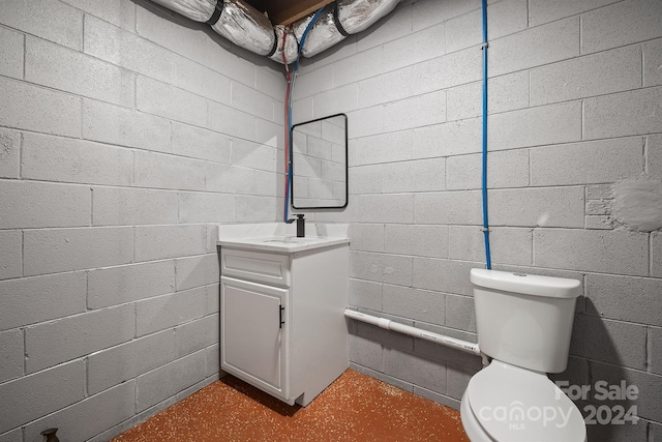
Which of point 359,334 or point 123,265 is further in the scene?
point 359,334

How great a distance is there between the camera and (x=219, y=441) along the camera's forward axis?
1.24 m

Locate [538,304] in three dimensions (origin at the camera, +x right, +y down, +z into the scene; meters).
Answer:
(0.85, 0.34, 1.09)

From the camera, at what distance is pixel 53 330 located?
1.11 m

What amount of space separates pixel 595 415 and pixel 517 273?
671 mm

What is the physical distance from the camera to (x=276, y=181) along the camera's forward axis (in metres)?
2.09

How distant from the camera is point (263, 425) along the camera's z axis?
135 centimetres

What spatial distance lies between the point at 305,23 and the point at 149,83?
1069 mm

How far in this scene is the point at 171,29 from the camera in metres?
1.47

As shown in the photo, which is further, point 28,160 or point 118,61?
point 118,61

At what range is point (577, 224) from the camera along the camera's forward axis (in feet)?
3.92

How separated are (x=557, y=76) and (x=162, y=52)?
1.97 metres

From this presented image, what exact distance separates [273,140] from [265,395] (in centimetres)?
172

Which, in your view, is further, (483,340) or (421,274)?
(421,274)

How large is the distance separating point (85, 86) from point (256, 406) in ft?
5.87

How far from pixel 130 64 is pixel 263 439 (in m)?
1.92

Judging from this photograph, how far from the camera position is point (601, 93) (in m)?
1.15

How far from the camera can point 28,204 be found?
106 cm

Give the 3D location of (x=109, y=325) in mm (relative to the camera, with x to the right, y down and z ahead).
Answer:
(-1049, 494, 1263)

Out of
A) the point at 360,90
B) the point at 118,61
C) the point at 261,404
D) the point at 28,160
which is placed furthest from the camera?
the point at 360,90

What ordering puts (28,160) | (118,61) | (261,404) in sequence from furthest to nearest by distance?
1. (261,404)
2. (118,61)
3. (28,160)

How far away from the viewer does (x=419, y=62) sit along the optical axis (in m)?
1.57

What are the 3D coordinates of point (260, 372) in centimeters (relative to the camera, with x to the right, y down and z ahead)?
(-39, 84, 148)
